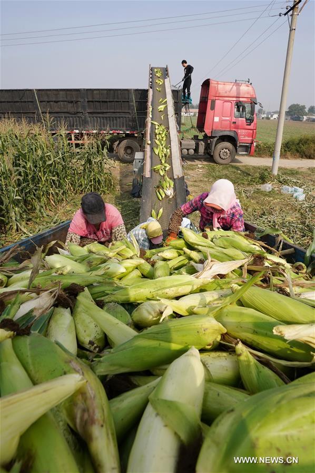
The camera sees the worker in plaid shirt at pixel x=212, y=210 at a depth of 3.97m.
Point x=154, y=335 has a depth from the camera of 1.56m.
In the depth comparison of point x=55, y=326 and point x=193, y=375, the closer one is point x=193, y=375.
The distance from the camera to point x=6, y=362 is 1.40m.
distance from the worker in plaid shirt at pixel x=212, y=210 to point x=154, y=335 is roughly 2.63m
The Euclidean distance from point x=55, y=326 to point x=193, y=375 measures 0.78m.
